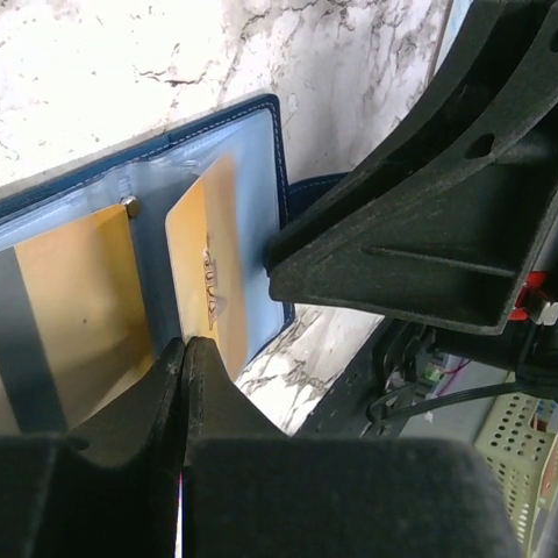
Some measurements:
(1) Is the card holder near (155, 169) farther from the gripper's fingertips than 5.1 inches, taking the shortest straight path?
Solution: Nope
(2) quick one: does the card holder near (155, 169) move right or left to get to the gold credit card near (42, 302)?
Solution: left
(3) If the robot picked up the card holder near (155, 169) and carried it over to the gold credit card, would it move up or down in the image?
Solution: down
